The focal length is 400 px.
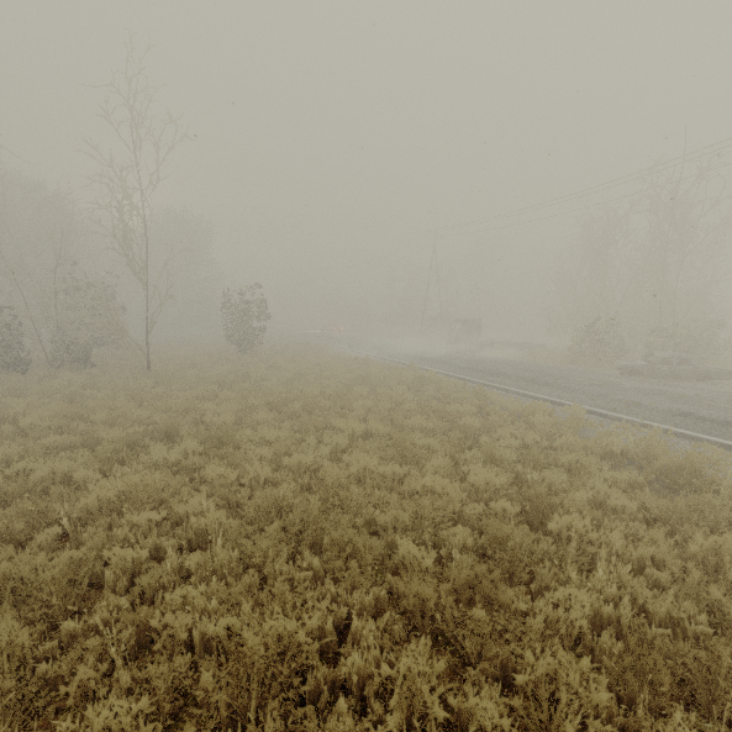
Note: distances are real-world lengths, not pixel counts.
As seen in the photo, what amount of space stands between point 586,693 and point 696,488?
584 cm

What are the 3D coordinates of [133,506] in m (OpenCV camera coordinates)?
(-3.44, 2.09, 5.78)

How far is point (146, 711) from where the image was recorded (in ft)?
8.97

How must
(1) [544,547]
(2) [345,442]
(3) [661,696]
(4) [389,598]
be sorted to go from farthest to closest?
(2) [345,442]
(1) [544,547]
(4) [389,598]
(3) [661,696]

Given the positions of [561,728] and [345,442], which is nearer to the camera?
[561,728]

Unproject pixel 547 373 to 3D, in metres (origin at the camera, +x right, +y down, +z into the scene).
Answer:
(8.46, 0.36, 18.63)

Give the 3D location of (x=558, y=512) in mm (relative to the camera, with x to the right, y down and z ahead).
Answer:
(2843, 2177, 5895)

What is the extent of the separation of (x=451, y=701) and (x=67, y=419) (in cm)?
1177

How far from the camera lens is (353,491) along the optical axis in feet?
20.1

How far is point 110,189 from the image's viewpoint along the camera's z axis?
55.1 feet

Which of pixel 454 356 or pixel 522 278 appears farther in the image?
pixel 522 278

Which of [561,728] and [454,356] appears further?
[454,356]

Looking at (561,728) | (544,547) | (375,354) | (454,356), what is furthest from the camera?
(375,354)

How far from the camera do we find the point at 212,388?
48.8 ft

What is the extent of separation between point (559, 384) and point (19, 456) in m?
16.8

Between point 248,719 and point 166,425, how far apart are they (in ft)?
24.4

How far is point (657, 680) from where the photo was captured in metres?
3.14

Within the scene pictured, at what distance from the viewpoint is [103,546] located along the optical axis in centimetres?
506

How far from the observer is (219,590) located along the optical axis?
4.22 meters

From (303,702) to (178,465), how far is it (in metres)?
5.55

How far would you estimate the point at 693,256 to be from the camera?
30897 millimetres

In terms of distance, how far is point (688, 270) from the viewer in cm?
2988
